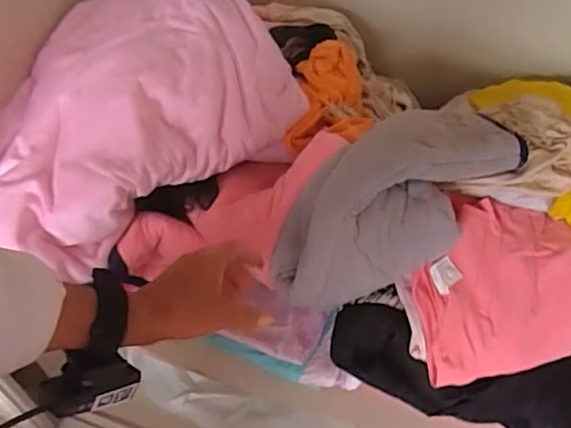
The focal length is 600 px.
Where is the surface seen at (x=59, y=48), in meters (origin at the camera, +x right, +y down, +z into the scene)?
(-0.303, -0.221, 0.814)

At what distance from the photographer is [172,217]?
0.771 m

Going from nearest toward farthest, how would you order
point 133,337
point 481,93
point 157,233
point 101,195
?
point 133,337 → point 101,195 → point 157,233 → point 481,93

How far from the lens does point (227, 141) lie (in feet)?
2.445

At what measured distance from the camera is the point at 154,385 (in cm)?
122.7

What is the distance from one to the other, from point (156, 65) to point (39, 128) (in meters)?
0.158

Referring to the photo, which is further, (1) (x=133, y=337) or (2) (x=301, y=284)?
(2) (x=301, y=284)

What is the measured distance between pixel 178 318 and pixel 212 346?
1.068ft

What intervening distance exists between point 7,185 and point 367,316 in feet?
1.401

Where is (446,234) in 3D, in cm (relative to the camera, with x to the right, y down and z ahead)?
(16.9, 2.2, 63.1)

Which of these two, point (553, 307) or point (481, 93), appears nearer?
point (553, 307)

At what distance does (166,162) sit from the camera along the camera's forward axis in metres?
0.705

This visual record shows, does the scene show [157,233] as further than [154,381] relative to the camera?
No

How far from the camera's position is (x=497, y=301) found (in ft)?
2.199

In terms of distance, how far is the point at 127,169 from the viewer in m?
0.679

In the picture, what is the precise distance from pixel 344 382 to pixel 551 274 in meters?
0.282

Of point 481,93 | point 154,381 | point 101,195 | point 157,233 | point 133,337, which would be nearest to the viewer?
point 133,337

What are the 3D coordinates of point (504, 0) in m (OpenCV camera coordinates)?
(0.320, -0.312, 0.878)

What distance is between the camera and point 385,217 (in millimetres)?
631

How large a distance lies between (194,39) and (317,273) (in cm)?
34.7

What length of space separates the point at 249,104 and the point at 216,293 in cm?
31.4

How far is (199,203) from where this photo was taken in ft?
2.504

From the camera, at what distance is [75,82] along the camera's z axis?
2.467 ft
